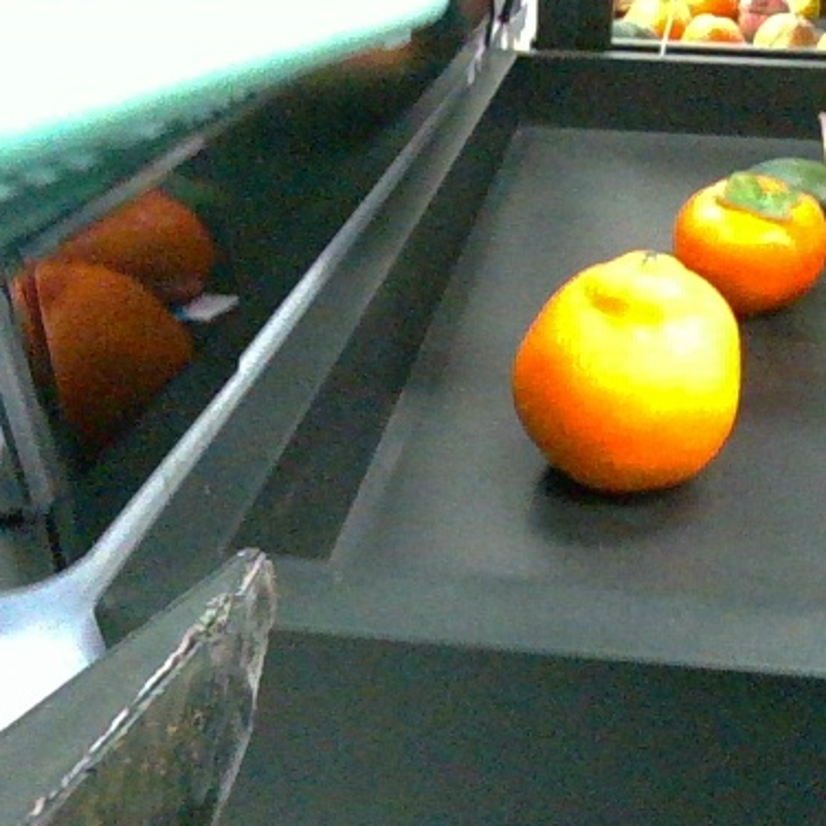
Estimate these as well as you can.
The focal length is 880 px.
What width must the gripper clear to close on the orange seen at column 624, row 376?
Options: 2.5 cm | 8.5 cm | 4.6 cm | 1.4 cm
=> 8.5 cm
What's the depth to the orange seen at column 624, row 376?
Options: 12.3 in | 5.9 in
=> 12.3 in
